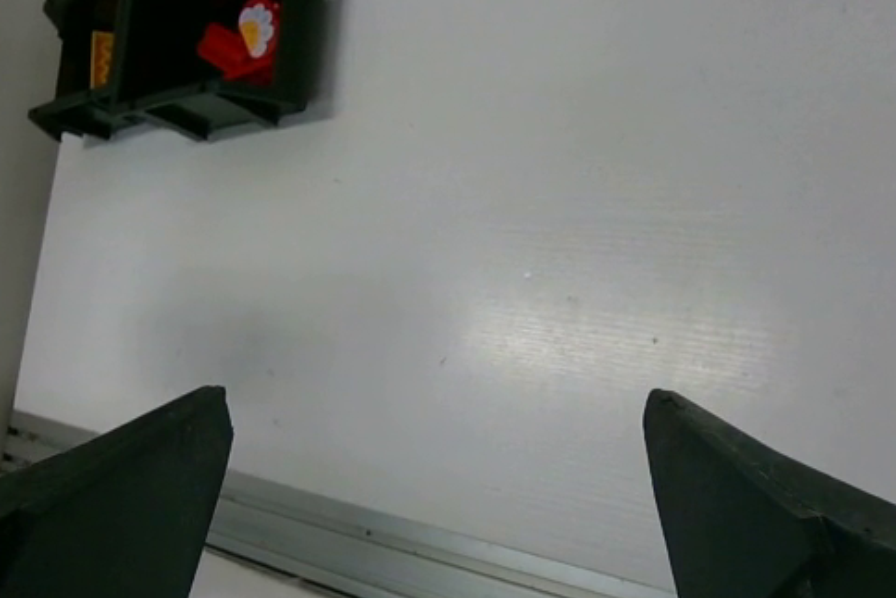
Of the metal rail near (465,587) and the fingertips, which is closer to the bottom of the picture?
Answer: the metal rail near (465,587)
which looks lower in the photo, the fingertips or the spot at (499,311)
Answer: the fingertips
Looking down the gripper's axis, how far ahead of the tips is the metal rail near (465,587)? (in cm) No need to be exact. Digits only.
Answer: 8
